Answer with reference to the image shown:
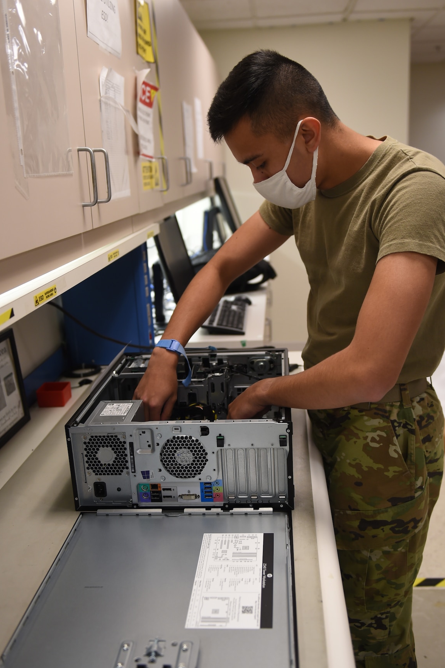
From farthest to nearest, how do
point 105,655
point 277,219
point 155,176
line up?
point 155,176, point 277,219, point 105,655

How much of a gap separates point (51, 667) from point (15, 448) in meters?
0.67

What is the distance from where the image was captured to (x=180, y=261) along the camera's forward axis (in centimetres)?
210

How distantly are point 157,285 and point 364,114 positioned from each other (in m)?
2.69

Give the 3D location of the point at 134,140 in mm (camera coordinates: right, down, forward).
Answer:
(-235, -517, 1442)

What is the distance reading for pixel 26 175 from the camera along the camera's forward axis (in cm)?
83

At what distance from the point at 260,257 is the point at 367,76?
324 centimetres

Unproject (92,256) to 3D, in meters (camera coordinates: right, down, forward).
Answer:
(-0.27, -0.16, 1.12)

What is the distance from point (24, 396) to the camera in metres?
1.42

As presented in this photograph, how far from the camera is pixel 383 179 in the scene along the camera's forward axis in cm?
105

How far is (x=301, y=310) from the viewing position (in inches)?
174

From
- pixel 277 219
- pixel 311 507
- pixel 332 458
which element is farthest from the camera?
pixel 277 219

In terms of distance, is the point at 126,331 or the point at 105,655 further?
the point at 126,331

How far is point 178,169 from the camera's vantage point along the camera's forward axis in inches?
82.9

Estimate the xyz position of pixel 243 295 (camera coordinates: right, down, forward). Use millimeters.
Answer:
(105, -197, 2712)

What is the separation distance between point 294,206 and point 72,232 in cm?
47

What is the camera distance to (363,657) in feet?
4.05

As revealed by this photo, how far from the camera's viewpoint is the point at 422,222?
2.94ft

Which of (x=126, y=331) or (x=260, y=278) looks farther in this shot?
(x=260, y=278)

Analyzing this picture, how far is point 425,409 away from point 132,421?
2.09 ft

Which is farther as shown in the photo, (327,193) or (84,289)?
(84,289)

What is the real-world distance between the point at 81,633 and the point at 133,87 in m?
1.27

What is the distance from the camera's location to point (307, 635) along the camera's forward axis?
28.6 inches
